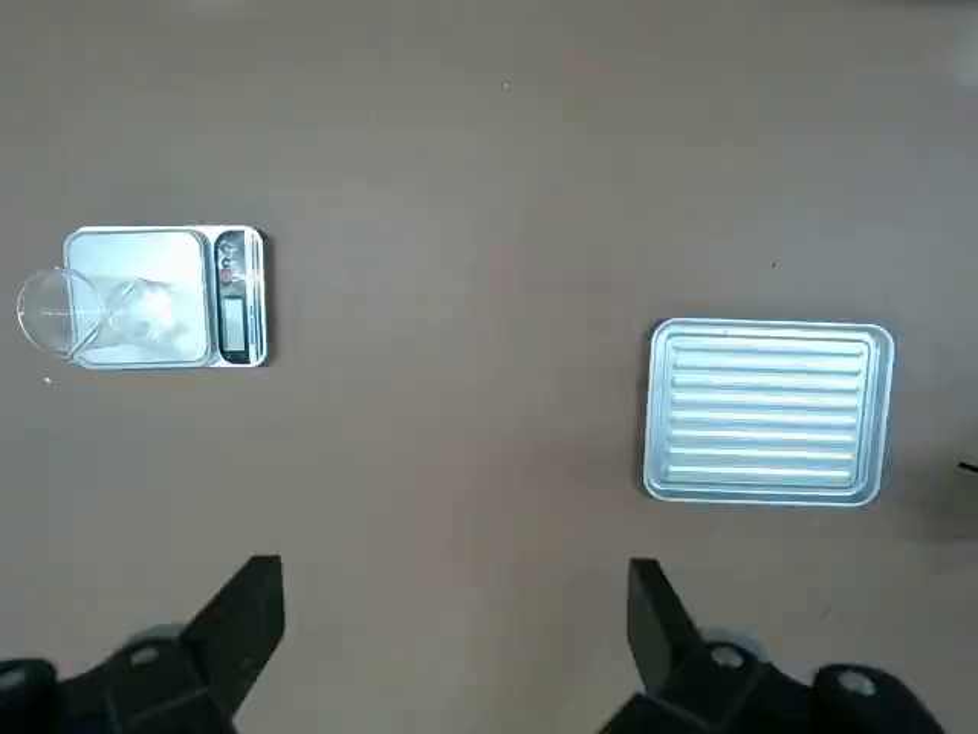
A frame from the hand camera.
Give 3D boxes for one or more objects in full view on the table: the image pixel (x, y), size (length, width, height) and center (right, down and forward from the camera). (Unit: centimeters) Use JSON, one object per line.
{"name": "silver digital scale", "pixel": [213, 276], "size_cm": [20.8, 14.9, 2.2], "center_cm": [-33.9, -7.4, 63.1]}

